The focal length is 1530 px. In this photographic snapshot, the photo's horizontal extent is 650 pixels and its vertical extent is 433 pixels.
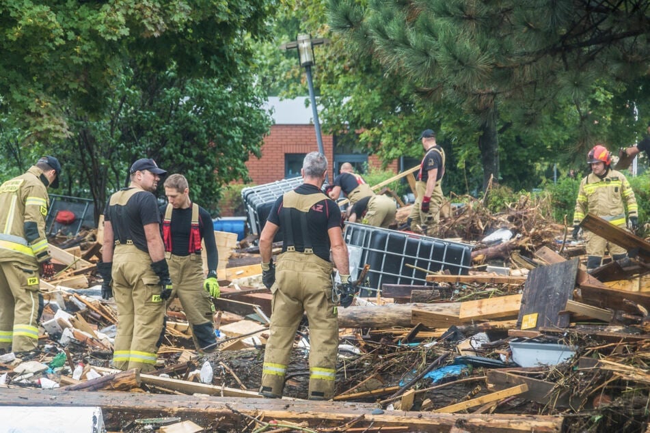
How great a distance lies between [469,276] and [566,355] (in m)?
6.43

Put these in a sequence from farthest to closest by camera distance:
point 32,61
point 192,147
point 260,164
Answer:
point 260,164 → point 192,147 → point 32,61

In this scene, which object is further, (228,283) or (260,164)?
(260,164)

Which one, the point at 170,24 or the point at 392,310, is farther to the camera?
the point at 170,24

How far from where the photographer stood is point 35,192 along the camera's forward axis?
15.2 metres

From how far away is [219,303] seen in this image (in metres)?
19.4

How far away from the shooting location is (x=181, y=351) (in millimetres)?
15664

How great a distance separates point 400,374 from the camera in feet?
41.4

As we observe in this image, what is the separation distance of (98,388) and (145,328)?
2.12 meters

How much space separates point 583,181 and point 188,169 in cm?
1466

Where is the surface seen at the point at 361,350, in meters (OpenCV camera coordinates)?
(0.34, 1.23, 14.03)

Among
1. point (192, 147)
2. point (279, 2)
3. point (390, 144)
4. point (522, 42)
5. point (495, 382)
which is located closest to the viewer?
point (495, 382)

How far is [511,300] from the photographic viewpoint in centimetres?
1399

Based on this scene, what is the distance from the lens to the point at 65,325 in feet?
54.3

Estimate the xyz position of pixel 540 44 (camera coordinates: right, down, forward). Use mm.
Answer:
(1815, -1444, 12859)

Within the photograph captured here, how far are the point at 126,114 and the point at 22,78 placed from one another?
11583 mm

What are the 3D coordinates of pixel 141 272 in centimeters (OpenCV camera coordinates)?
(-161, 49, 1337)

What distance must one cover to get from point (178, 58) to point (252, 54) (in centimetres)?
335

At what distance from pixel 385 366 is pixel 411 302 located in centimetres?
364

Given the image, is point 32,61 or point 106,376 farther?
point 32,61

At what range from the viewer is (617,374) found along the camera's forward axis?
9445mm

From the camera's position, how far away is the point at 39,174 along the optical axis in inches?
609

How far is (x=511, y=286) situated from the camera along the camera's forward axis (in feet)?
55.3
